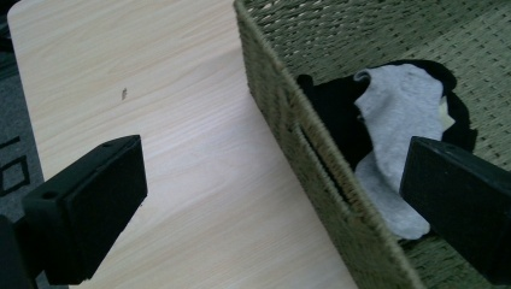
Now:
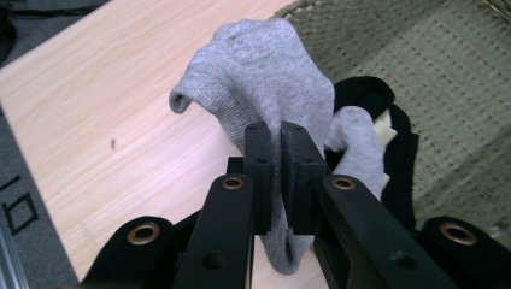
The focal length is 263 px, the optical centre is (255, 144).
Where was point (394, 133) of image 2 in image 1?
[452, 122]
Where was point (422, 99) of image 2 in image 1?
[482, 95]
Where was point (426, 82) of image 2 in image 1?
[488, 78]
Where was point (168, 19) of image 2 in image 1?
out of view
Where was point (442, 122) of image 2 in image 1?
[505, 123]
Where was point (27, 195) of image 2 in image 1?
[23, 158]
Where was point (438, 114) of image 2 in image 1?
[500, 115]
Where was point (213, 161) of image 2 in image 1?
[234, 128]
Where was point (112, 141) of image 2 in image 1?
[124, 90]
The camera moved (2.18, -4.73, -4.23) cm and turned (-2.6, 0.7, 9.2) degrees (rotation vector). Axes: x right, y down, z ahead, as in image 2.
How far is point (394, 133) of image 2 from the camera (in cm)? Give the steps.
In image 1: (452, 122)
Lens distortion: small
Corrected for the turn = (452, 122) rotated by (2.6, -0.7, -9.2) degrees = (442, 79)
Parallax in y = 79 - 133 = -54 px
Pixels from centre = 79 - 144 = -65 px
Depth = (focal length × move down - pixels from centre × move ahead) / parallax = (263 × (-4.73) - (-65) × (-4.23)) / (-54) = (-1243.99 - 274.95) / (-54) = -1518.94 / (-54) = 28.1 cm
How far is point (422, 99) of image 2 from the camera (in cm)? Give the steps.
In image 1: (482, 95)
Lens distortion: small
Corrected for the turn = (482, 95) rotated by (2.6, -0.7, -9.2) degrees = (468, 47)
Parallax in y = 47 - 99 = -52 px
Pixels from centre = 47 - 144 = -97 px
Depth = (focal length × move down - pixels from centre × move ahead) / parallax = (263 × (-4.73) - (-97) × (-4.23)) / (-52) = (-1243.99 - 410.31) / (-52) = -1654.3 / (-52) = 31.8 cm
